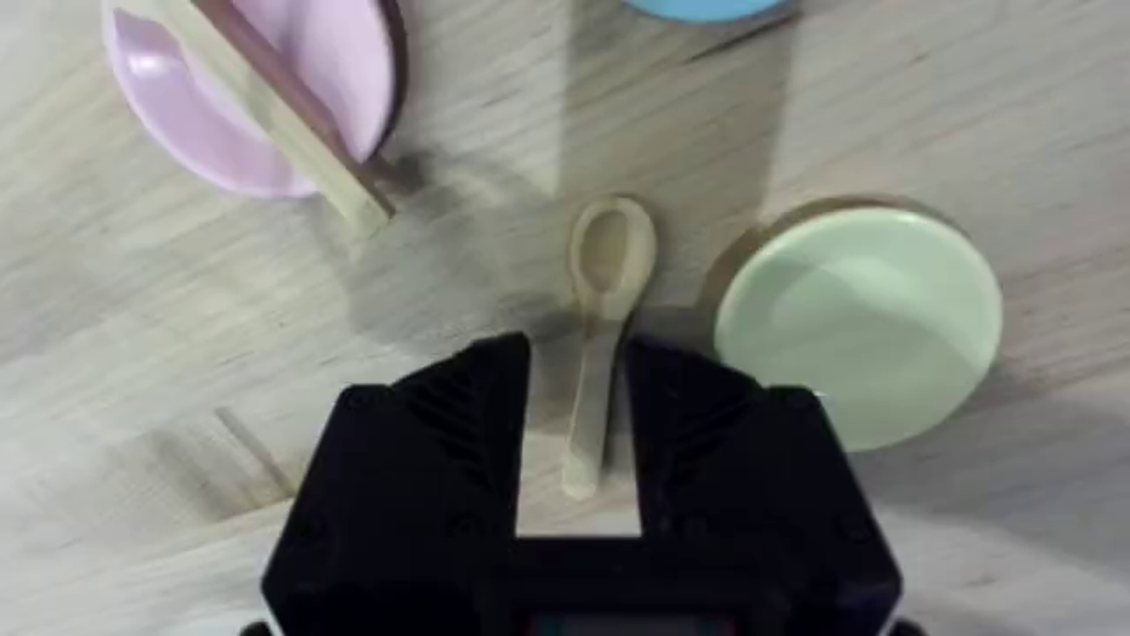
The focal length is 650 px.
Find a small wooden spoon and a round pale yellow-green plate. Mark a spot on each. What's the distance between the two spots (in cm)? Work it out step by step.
Small wooden spoon: at (601, 336), depth ≈ 20.7 cm
Round pale yellow-green plate: at (860, 318), depth ≈ 19.4 cm
Offset across the image ≈ 7.8 cm
Depth offset = 20.7 − 19.4 = 1.3 cm
Total distance = √(offset across the image² + depth offset²) = √(7.8² + 1.3²) = 7.9 cm
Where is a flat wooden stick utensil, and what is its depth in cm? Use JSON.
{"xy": [285, 110], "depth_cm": 17.2}
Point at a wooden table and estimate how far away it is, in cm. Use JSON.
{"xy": [989, 106], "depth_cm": 16.9}
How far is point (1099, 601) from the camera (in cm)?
23.7
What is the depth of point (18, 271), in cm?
22.0
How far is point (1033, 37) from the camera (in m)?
0.16
